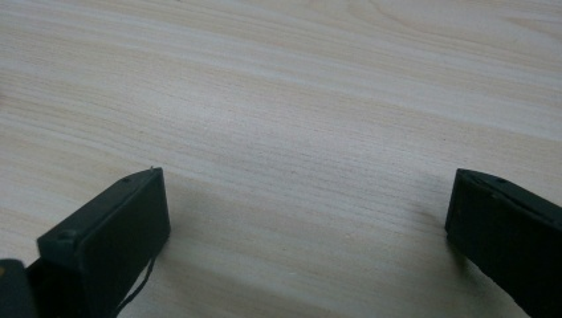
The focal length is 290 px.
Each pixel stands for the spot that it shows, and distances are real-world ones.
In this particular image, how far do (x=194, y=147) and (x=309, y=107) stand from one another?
5.1 cm

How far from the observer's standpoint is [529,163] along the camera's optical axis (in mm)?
113

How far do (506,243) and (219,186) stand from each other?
87 mm

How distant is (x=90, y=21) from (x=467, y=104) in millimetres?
187

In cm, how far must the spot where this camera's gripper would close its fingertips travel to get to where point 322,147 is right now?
1.6

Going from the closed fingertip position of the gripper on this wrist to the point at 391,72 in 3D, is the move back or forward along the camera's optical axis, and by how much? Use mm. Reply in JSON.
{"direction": "forward", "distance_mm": 21}

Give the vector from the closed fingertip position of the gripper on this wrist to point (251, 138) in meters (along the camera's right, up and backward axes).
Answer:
(-0.021, 0.017, -0.005)

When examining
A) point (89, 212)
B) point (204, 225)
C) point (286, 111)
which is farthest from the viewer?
point (286, 111)

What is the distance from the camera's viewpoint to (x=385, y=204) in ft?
0.346

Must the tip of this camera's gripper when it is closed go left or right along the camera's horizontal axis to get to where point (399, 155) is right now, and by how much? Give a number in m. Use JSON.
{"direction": "right", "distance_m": 0.039}

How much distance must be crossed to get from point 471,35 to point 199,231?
6.27 inches

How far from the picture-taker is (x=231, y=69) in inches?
5.25

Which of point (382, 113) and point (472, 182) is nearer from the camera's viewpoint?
point (472, 182)

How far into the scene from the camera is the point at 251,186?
10.8cm

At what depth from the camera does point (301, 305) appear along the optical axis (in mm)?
91

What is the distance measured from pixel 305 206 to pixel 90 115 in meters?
0.098

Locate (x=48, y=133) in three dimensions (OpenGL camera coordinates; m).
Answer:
(-0.096, 0.011, -0.118)

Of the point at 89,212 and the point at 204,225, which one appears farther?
the point at 204,225

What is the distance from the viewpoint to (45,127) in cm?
11.9

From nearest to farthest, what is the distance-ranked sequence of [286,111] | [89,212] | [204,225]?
[89,212], [204,225], [286,111]

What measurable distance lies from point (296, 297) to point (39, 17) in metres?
0.184

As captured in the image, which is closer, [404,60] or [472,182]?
[472,182]

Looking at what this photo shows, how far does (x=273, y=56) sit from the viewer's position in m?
0.137

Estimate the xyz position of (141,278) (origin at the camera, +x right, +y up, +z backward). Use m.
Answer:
(-0.045, -0.039, -0.094)

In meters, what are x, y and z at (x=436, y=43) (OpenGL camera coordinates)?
(0.078, 0.058, -0.142)

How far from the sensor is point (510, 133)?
119 millimetres

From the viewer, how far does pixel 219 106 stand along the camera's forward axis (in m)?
0.124
